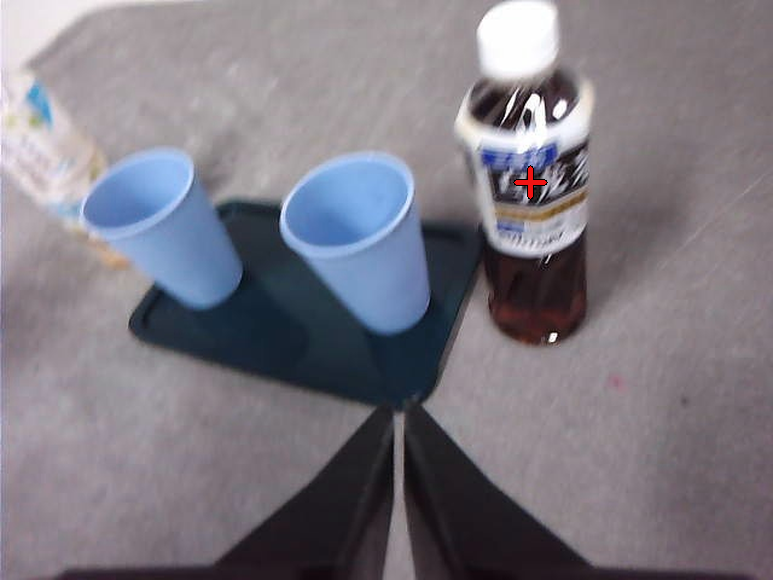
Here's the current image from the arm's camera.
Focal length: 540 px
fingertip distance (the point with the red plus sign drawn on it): 159 millimeters
